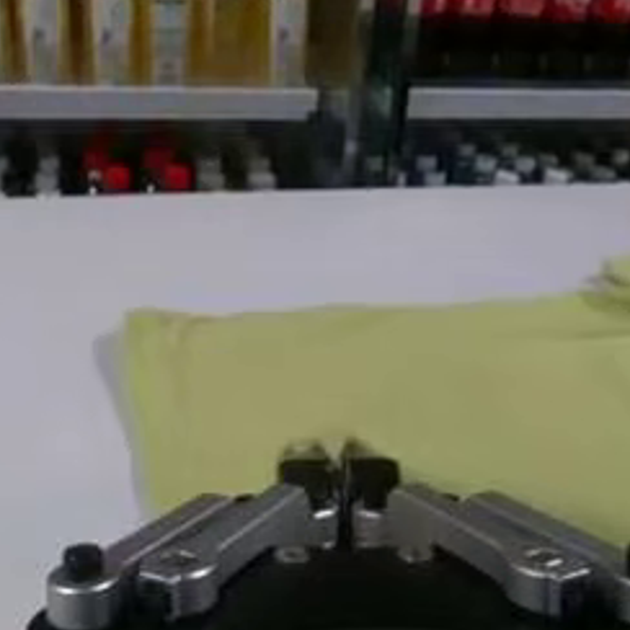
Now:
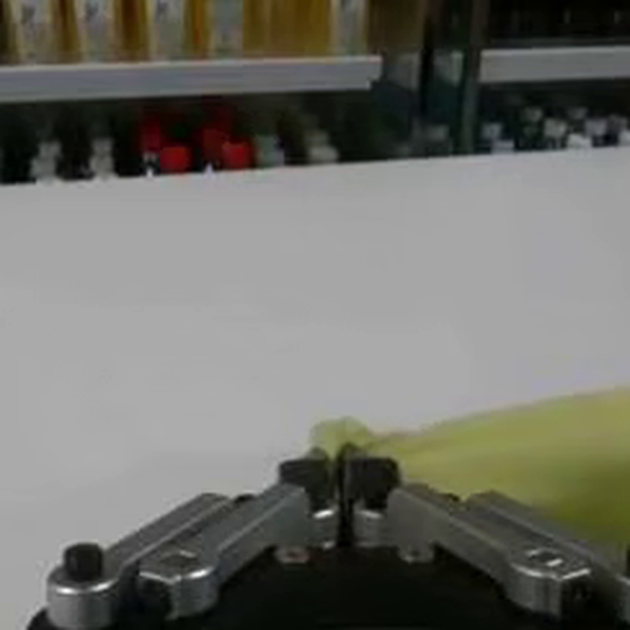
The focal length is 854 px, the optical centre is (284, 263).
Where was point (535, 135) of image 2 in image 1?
[466, 169]
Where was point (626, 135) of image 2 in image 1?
[551, 173]
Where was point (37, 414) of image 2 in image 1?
out of view
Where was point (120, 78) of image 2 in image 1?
[65, 100]
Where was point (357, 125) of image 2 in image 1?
[301, 153]
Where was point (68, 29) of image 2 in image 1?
[16, 51]
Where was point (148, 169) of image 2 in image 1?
[91, 187]
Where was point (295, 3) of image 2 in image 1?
[237, 36]
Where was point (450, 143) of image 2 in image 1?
[386, 174]
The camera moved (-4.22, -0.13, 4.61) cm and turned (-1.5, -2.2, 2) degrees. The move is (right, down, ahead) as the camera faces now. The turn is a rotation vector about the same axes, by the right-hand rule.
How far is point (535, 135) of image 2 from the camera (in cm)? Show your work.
In image 1: (466, 169)
Lens distortion: small
With the camera's turn undone = (466, 169) rotated by (1.5, 2.2, -2) degrees = (497, 138)
Shift in x = 497 - 535 = -38 px
Pixels from centre = 497 - 284 = 213 px
Depth = (focal length * move right - pixels from centre * move ahead) / shift = (854 * (-4.22) - 213 * 4.61) / (-38) = (-3603.88 - 981.93) / (-38) = -4585.81 / (-38) = 120.7 cm
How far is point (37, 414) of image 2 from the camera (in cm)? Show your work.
In image 1: out of view, so can't triangulate
Estimated depth: about 30.8 cm
